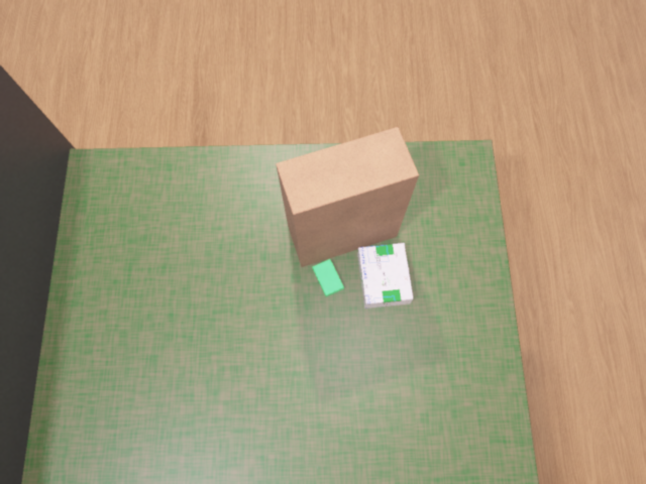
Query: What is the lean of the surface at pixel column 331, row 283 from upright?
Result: 90 degrees
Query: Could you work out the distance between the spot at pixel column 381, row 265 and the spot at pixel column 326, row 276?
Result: 8.8 centimeters
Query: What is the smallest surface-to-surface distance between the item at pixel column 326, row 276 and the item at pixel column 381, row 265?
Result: 2.9 centimeters
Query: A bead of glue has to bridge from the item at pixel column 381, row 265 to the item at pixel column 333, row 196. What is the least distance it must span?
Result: 0.8 centimeters
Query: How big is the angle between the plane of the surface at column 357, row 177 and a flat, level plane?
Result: 0 degrees
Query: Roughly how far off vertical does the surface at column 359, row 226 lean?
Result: 0 degrees
